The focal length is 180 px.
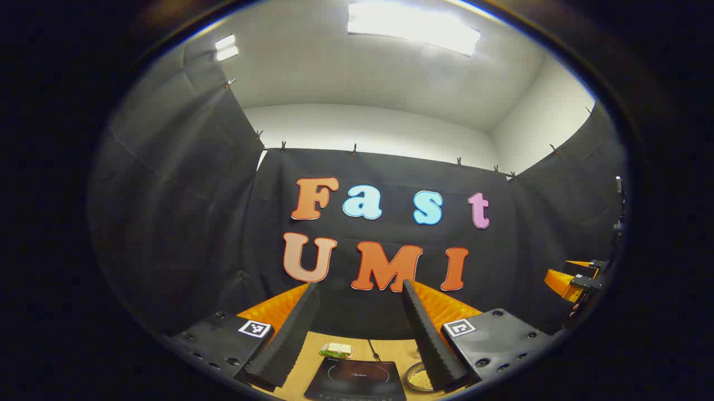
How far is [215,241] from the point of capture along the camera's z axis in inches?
25.99

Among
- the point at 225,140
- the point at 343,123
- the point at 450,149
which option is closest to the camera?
the point at 225,140

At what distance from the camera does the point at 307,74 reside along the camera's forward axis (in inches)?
74.58

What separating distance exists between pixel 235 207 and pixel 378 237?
860mm

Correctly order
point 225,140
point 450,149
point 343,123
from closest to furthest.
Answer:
point 225,140 < point 450,149 < point 343,123

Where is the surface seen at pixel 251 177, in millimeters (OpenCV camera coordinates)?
(-753, -197, 1098)

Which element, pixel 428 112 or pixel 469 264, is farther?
pixel 428 112

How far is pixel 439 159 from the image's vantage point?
6.798 ft

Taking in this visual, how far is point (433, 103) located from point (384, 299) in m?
2.868

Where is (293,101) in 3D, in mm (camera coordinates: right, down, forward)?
(-1154, -2072, 2565)

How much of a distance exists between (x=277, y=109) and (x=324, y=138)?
1.394 m

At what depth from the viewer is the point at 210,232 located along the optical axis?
0.631 m

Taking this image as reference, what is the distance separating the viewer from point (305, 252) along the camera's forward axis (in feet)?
2.933

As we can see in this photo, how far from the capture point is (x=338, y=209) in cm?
102.1

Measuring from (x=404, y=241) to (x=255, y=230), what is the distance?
0.863m

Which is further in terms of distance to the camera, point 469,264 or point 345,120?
point 345,120

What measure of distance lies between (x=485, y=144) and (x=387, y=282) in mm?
2850

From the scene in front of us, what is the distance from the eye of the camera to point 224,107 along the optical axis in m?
0.641

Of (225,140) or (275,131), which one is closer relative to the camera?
(225,140)

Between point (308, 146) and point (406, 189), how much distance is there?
1714mm

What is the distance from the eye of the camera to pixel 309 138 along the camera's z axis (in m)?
2.290

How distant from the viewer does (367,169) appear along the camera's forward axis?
117.1cm

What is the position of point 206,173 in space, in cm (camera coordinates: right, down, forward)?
(-74.4, -16.1, 62.8)
